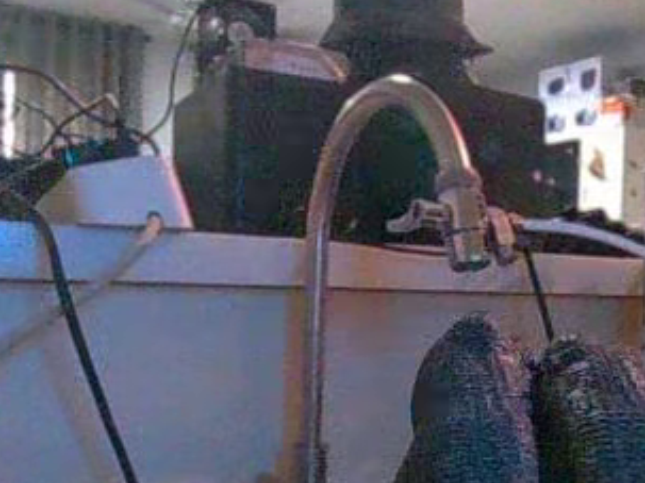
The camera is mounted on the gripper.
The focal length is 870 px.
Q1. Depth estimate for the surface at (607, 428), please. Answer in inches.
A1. 2.7

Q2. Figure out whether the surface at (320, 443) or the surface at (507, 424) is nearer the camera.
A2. surface at (507, 424)

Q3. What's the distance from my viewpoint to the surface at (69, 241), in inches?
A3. 21.3

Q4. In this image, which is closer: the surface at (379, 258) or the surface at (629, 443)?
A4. surface at (629, 443)

